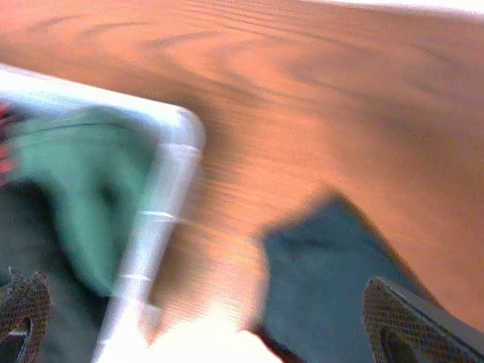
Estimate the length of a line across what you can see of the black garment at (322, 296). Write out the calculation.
True size: about 14.9 cm
Opposite edges: (272, 340), (382, 244)
Size in pixels = sqrt((382 - 272)^2 + (340 - 244)^2) = 146 px
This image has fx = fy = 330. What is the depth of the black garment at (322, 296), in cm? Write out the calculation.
Depth = focal length * true size / size in pixels = 330 * 14.9 / 146 = 33.7 cm
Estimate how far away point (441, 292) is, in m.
0.320
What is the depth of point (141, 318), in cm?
37.4
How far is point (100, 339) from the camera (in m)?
0.258
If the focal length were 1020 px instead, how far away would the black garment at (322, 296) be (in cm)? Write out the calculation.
Depth = focal length * true size / size in pixels = 1020 * 14.9 / 146 = 104.1 cm
